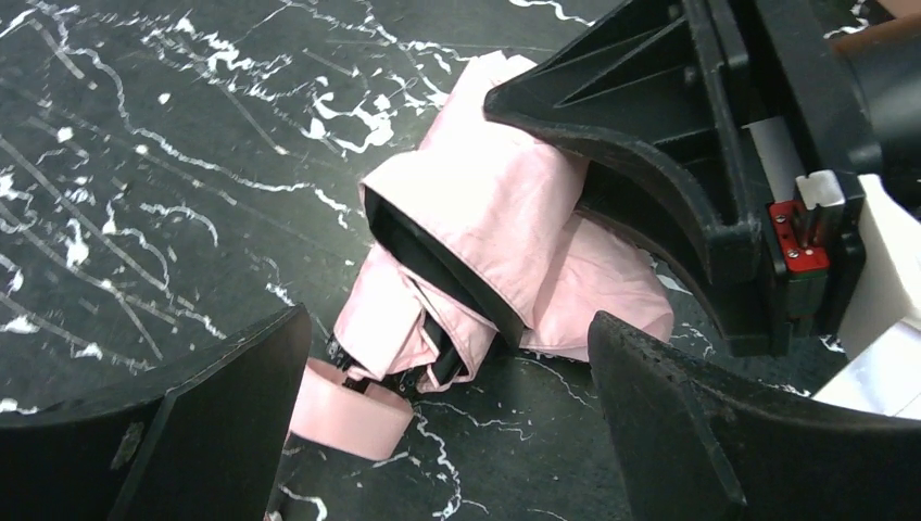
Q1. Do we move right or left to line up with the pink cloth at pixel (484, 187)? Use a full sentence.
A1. The pink cloth at pixel (484, 187) lies to the gripper's right.

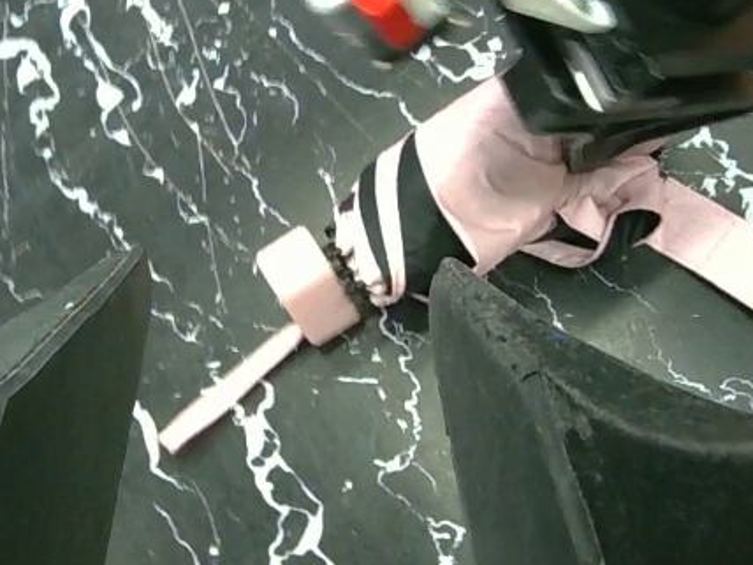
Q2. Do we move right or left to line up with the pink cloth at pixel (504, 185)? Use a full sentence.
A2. The pink cloth at pixel (504, 185) lies to the gripper's right.

